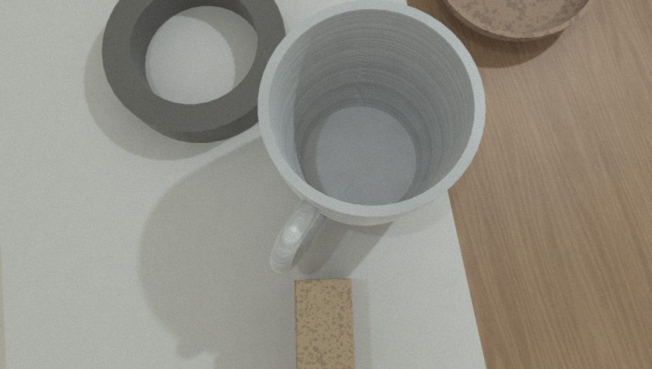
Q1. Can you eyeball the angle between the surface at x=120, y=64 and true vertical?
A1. ~90 degrees

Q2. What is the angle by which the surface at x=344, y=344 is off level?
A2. ~0 degrees

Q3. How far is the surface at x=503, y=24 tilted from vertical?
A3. ~90 degrees

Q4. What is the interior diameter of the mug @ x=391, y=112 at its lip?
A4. ~0.084 meters

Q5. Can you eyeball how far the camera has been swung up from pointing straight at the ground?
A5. ~11 degrees

